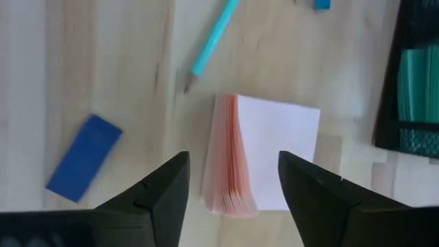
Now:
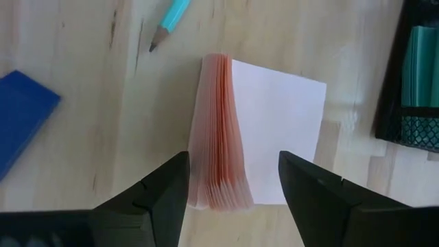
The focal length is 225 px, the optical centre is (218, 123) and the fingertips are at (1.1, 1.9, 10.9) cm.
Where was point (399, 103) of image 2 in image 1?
[396, 119]
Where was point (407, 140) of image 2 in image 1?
[405, 149]
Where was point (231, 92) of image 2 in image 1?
[237, 123]
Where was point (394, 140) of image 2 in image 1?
[394, 148]
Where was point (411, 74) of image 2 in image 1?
[405, 92]
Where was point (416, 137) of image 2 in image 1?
[413, 146]
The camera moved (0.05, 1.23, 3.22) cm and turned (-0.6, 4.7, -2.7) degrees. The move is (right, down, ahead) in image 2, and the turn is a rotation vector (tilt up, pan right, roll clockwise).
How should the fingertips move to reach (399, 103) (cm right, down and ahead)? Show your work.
Same point in image 1: (396, 119)
Lens distortion: small
With the camera's turn undone = (396, 119) rotated by (0.6, -4.7, 2.7) degrees = (368, 124)
Parallax in x = 368 - 399 = -31 px
Pixels from centre = 368 - 218 = 150 px
Depth = (focal length · move right - pixels from centre · move ahead) / parallax = (225 · 0.05 - 150 · 3.22) / (-31) = (11.25 - 483) / (-31) = -471.75 / (-31) = 15.2 cm
Right of the camera ≈ 12.4 cm
Down from the camera ≈ -1.3 cm
From the fingertips = (right, down, depth) - fingertips = (12.4, -1.3, 15.2) - (1.1, 1.9, 10.9) = (11.3, -3.2, 4.3) cm
Is that point where the fingertips would close? no
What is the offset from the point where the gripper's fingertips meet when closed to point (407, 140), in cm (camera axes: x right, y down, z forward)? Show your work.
Same point in image 1: (405, 149)
Lens distortion: small
With the camera's turn undone = (405, 149) rotated by (0.6, -4.7, 2.7) degrees = (374, 153)
Parallax in x = 374 - 407 = -33 px
Pixels from centre = 374 - 218 = 156 px
Depth = (focal length · move right - pixels from centre · move ahead) / parallax = (225 · 0.05 - 156 · 3.22) / (-33) = (11.25 - 502.32) / (-33) = -491.07 / (-33) = 14.9 cm
Right of the camera ≈ 12.7 cm
Down from the camera ≈ 1.2 cm
From the fingertips = (right, down, depth) - fingertips = (12.7, 1.2, 14.9) - (1.1, 1.9, 10.9) = (11.6, -0.7, 4.0) cm
Is that point where the fingertips would close? no
